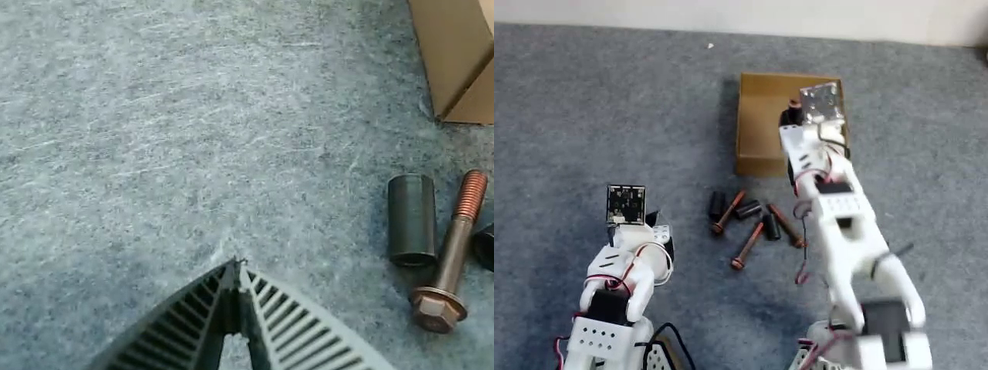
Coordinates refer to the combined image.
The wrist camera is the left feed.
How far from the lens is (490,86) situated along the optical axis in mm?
185

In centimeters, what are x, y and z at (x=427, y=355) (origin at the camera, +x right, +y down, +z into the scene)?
(6.4, 6.1, 15.9)

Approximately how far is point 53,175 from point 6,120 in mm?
35

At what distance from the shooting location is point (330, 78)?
0.22 metres

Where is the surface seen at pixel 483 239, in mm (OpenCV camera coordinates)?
(91, 21, 173)

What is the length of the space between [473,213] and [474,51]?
63 mm

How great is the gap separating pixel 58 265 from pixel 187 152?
66 mm

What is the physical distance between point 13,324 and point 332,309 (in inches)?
4.35

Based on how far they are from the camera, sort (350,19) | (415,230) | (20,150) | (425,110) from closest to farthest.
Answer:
(415,230), (20,150), (425,110), (350,19)

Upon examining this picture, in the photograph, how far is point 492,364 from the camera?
15.9cm

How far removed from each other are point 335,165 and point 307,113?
2.9cm

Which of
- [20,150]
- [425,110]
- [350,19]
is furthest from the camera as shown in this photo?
[350,19]

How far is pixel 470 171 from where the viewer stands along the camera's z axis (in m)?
0.19

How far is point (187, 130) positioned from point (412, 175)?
0.10 m

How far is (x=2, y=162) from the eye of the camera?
0.19m

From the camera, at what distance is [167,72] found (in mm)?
214

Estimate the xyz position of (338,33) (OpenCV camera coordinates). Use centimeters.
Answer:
(4.6, -7.7, 23.4)

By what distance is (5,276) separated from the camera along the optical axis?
0.539 ft

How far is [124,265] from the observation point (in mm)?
169

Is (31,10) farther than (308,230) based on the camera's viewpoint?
Yes

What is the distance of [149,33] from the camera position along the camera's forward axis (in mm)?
224

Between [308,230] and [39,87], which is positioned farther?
[39,87]

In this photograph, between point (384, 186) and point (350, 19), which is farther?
point (350, 19)
